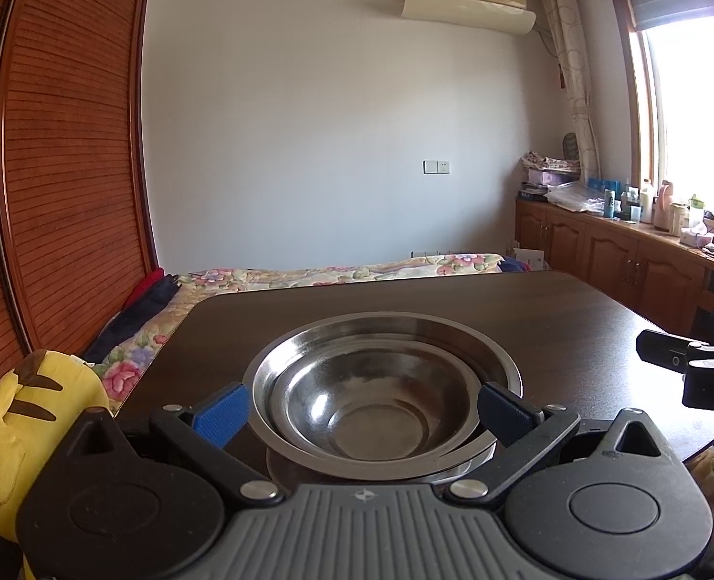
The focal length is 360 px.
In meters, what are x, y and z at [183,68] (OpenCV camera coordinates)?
(-1.111, -1.422, 1.764)

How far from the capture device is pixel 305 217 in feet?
7.130

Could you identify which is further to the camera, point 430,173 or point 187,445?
point 430,173

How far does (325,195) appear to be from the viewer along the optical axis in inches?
84.32

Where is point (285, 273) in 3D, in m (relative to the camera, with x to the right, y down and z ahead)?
(-0.309, -0.071, 1.533)

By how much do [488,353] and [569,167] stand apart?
2208mm

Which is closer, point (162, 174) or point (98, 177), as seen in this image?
point (98, 177)

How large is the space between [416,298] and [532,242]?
1.896 metres

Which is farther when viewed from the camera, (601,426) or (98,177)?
(98,177)

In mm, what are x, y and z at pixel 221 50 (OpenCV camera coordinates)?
(-858, -1512, 1760)

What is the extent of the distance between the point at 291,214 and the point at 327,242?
0.951 ft

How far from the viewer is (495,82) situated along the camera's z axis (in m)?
1.956

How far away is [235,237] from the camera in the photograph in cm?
216.9

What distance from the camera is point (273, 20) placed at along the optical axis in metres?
1.725

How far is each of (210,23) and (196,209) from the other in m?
1.273

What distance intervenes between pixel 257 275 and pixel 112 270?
64.3cm

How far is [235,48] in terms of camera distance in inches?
69.53

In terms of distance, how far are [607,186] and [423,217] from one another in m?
1.183

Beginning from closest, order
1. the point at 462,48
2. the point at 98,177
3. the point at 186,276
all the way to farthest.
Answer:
the point at 98,177 < the point at 186,276 < the point at 462,48

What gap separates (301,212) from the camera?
2160 millimetres

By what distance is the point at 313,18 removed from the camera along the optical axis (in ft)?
5.743

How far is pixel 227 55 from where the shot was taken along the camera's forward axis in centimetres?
177.5

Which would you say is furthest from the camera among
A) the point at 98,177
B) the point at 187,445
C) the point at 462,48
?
the point at 462,48
